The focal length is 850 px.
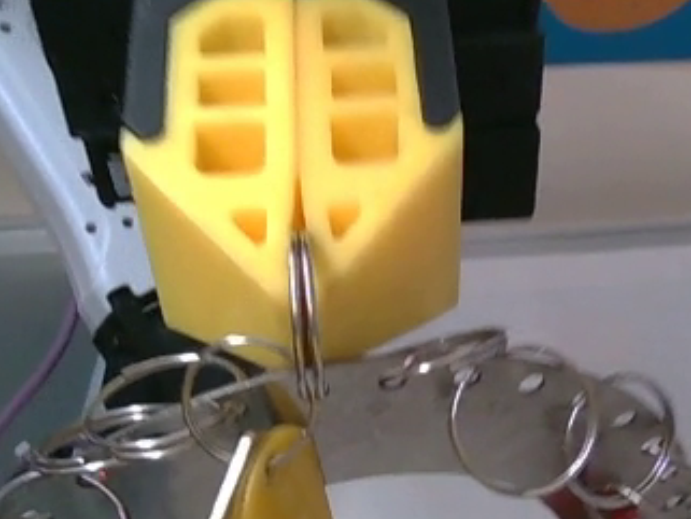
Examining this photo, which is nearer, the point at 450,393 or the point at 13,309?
the point at 450,393

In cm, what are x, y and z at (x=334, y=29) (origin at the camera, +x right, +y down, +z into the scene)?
(-0.1, -3.8, 14.4)

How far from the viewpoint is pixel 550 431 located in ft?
0.395

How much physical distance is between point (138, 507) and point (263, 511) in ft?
0.082

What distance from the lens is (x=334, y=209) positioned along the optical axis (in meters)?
0.119

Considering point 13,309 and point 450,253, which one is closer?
point 450,253

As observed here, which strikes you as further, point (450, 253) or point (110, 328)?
point (110, 328)

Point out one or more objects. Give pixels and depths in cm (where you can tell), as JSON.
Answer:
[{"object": "yellow tag", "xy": [272, 494], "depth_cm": 11.5}, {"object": "red tag", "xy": [586, 509]}]

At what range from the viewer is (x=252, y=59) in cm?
13.5

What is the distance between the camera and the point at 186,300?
0.132m

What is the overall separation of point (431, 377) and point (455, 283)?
0.023 metres

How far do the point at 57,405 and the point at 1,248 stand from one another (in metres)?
0.217

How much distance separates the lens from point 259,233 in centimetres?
12.1

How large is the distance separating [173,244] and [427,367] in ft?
0.134

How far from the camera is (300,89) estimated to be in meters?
0.132

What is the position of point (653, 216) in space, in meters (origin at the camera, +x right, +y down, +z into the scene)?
(0.315, -0.044, 0.835)

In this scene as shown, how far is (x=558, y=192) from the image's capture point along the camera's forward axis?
81.7cm

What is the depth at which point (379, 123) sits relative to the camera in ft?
0.424
